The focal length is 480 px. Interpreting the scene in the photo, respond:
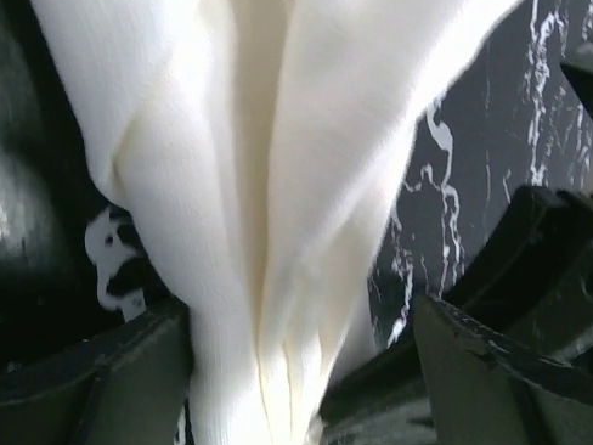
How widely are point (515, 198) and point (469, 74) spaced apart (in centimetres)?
10.3

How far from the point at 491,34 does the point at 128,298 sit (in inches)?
9.16

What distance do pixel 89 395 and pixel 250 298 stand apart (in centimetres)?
6.6

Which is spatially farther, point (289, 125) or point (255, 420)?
point (255, 420)

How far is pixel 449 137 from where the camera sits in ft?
0.820

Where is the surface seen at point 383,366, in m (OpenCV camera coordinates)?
(0.034, 0.056, 0.181)

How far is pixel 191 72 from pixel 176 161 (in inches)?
0.84

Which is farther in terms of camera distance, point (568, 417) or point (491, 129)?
point (491, 129)

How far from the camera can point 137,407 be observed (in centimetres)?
10.0

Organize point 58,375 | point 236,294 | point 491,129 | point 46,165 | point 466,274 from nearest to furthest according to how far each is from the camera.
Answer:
1. point 58,375
2. point 46,165
3. point 236,294
4. point 466,274
5. point 491,129

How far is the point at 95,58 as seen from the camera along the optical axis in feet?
0.323

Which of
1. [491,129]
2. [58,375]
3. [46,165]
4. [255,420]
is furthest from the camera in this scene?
[491,129]

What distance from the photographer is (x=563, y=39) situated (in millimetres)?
339

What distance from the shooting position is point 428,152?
23.8 cm

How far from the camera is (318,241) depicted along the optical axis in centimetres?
14.2

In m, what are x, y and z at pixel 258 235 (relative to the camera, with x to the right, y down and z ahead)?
(-0.012, 0.004, 0.144)

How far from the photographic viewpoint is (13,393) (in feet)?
0.221

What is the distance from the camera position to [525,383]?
0.077 m

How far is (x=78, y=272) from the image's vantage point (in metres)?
0.125

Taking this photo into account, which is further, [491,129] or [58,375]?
[491,129]

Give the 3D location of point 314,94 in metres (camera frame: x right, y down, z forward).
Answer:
(0.005, -0.036, 0.133)

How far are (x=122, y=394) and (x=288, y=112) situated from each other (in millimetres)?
84

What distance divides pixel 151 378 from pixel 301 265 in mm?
56
